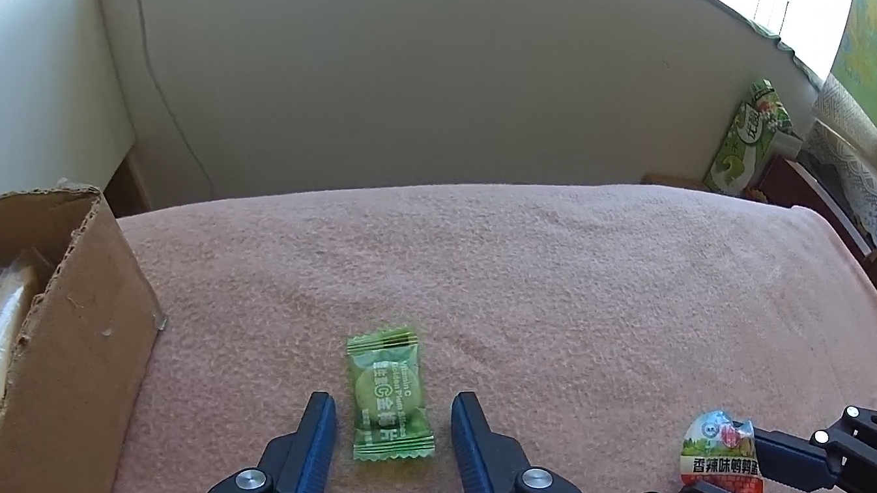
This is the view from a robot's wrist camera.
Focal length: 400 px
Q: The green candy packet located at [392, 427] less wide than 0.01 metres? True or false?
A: False
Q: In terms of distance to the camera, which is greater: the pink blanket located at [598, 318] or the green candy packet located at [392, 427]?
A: The pink blanket
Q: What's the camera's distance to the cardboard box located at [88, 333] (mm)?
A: 93 millimetres
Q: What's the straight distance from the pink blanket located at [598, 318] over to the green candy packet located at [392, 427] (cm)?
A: 10.1 centimetres
